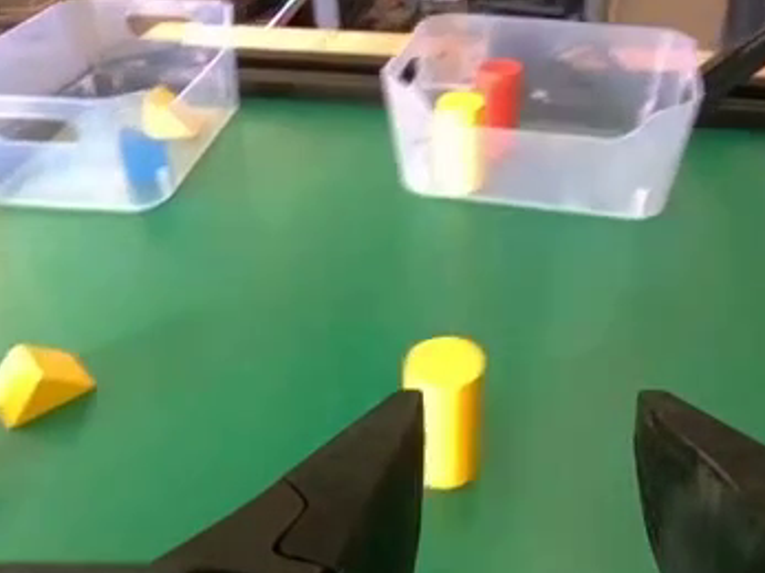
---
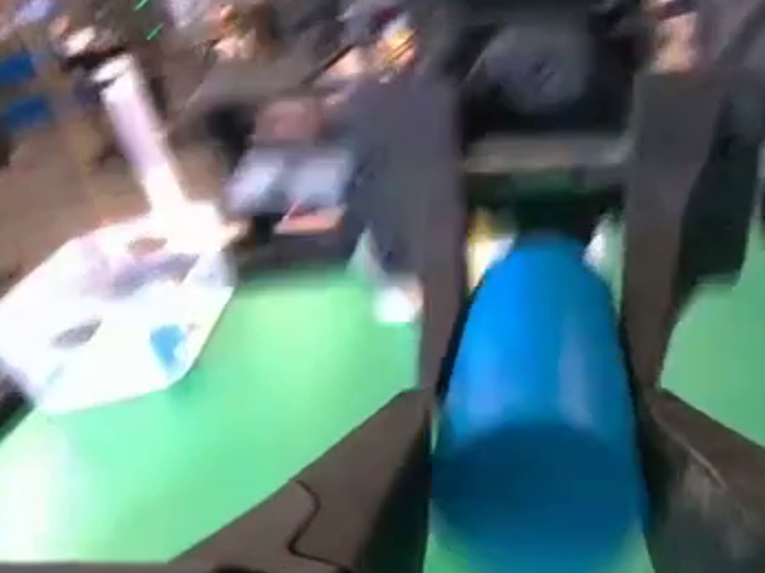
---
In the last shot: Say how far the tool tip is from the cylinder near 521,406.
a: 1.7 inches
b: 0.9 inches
b
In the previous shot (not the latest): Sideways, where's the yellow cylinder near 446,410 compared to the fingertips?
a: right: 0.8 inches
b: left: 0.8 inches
b
